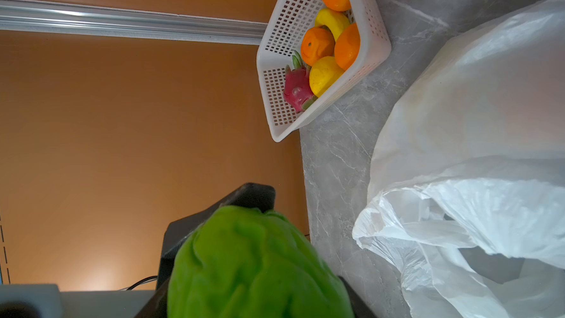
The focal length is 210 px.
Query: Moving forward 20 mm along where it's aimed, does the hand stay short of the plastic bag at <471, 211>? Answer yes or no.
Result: yes
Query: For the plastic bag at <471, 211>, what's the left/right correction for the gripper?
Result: right 141 mm
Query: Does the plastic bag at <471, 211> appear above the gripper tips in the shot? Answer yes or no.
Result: yes
